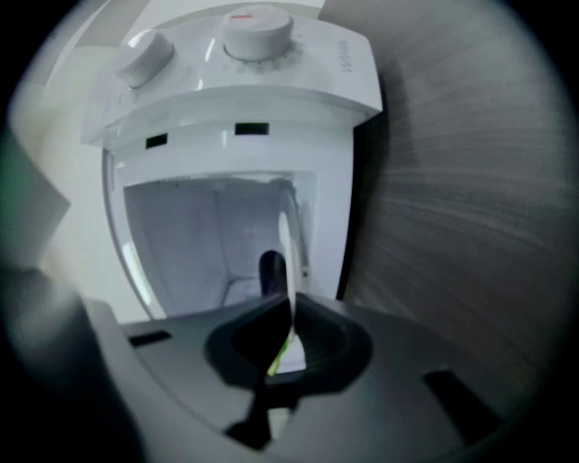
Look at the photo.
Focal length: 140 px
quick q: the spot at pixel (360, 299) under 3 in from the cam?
No.
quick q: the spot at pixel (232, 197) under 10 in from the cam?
No.
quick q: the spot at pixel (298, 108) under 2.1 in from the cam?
No.
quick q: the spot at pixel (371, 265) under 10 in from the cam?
Yes.
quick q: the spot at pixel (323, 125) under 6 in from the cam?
Yes.
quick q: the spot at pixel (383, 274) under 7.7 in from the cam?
Yes.
